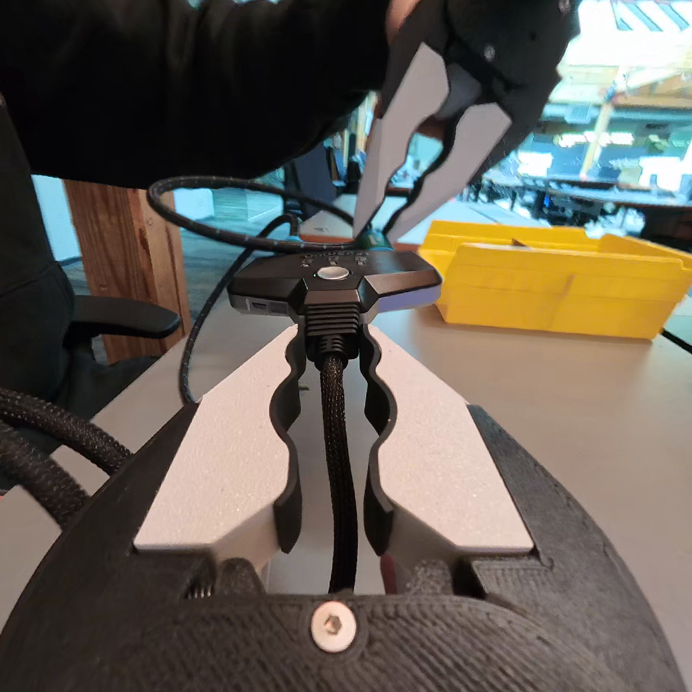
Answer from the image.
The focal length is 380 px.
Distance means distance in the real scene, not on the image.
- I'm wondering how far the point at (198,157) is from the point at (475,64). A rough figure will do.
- Roughly 28 centimeters
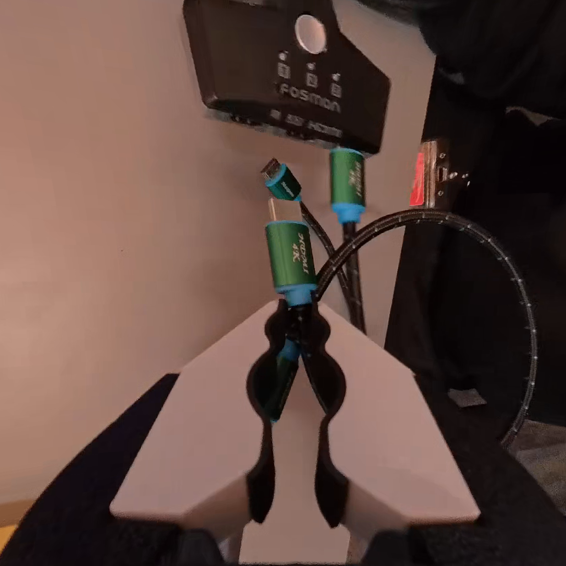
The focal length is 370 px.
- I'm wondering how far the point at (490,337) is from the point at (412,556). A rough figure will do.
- Roughly 39 centimeters
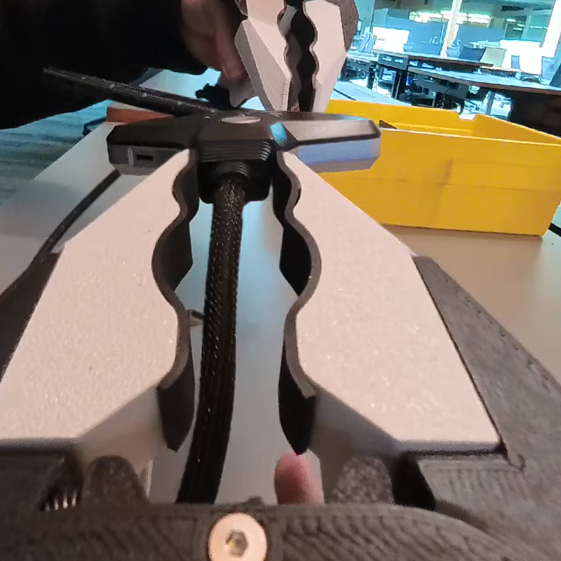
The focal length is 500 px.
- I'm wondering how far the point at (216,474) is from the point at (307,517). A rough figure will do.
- Roughly 5 centimeters
